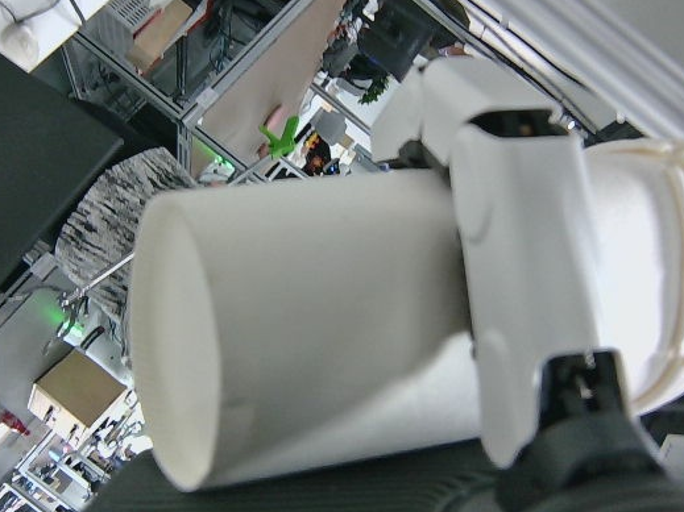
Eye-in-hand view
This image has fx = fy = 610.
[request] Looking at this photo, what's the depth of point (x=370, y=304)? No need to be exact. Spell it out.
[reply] One hundred three millimetres.
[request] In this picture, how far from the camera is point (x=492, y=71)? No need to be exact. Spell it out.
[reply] One hundred fifteen millimetres.
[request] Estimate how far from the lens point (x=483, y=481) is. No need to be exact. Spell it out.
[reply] One hundred four millimetres.
